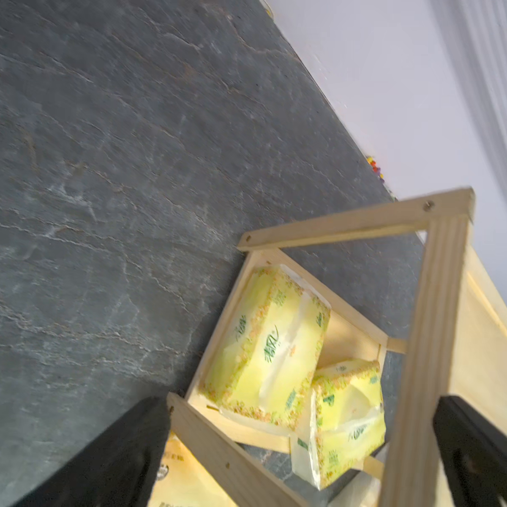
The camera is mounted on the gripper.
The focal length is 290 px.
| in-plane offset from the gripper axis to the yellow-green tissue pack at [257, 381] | Left by 0.034 metres and down by 0.121 metres |
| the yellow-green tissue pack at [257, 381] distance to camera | 0.250 metres |
